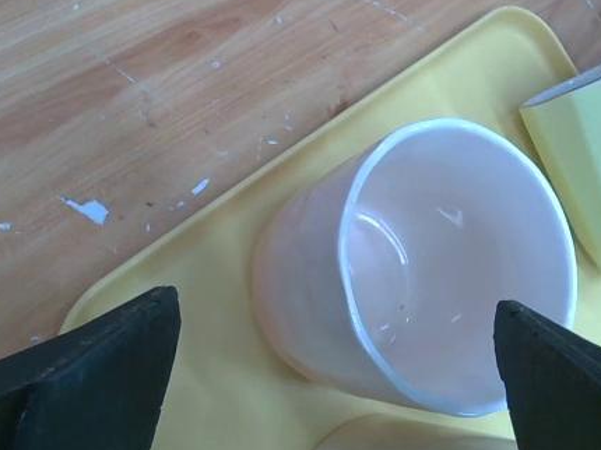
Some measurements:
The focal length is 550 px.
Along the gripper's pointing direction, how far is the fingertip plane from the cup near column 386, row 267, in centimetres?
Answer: 6.5 centimetres
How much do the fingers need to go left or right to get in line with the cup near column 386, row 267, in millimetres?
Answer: 21 millimetres right
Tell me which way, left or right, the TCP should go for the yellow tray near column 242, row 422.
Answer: Left
